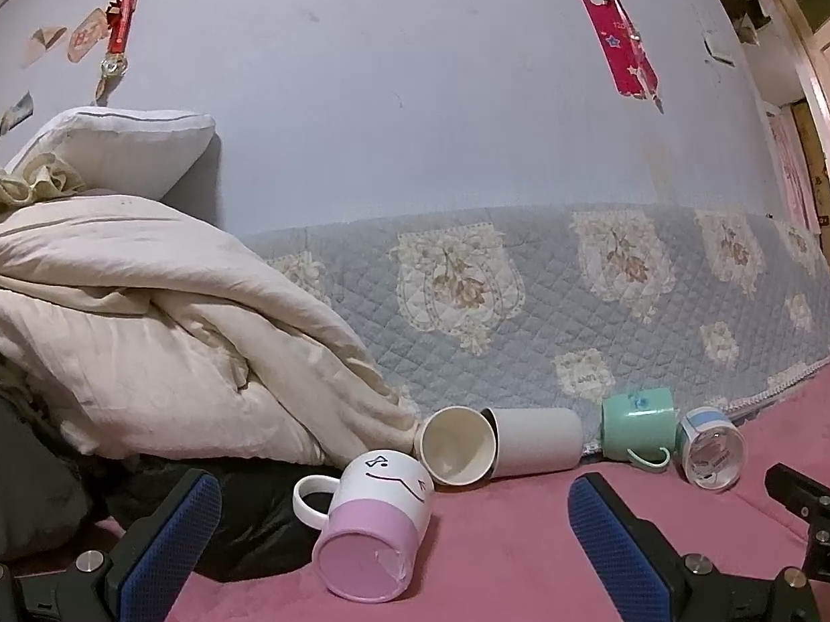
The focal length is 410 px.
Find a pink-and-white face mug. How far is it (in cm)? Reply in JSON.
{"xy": [376, 521], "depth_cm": 23.8}
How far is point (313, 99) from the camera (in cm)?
66.6
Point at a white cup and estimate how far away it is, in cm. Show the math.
Location: (454, 440)
Edge pixels: (435, 412), (480, 479)
Size in the image = √((480 − 435)² + (479 − 412)²) = 81 px
Real size ≈ 8.5 cm
Depth = focal length × real size / size in the image = 410 × 8.5 / 81 = 43.0 cm
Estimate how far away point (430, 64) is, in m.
0.65
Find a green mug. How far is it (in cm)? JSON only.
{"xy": [640, 422], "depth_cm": 40.6}
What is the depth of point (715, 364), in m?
0.54
